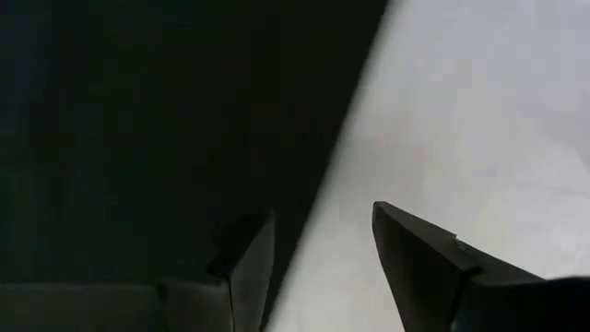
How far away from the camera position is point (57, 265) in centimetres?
13.9

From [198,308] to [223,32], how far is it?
11.1cm

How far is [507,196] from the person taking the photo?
0.138m

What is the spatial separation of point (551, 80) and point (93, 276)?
228 millimetres

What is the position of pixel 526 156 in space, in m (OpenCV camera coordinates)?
(0.105, -0.006, 0.135)

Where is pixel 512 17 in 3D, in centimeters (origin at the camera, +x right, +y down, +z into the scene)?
(9.0, -6.4, 12.4)

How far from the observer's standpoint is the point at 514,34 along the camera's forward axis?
0.126 meters

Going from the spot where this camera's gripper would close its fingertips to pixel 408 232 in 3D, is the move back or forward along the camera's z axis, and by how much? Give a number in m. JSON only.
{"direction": "back", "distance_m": 0.030}

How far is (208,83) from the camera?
0.413 ft

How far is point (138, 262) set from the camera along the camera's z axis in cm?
14.0

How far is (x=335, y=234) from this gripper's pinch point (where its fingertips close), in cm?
3.0

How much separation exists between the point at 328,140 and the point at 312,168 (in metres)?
0.014

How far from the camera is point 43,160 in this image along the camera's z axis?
130 millimetres

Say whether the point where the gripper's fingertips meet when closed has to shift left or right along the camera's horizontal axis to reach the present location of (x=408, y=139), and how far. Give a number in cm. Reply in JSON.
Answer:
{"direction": "right", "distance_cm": 3.8}

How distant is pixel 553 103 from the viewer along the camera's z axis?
0.132 m

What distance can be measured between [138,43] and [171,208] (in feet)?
0.235

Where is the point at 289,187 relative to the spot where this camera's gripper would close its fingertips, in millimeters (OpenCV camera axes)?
(-14, -11, 24)

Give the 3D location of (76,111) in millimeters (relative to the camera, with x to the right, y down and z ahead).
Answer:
(-94, -25, 126)

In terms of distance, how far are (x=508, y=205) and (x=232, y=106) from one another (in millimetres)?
134

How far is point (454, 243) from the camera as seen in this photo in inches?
2.90

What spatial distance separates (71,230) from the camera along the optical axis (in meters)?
0.136

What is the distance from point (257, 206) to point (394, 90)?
0.078 metres
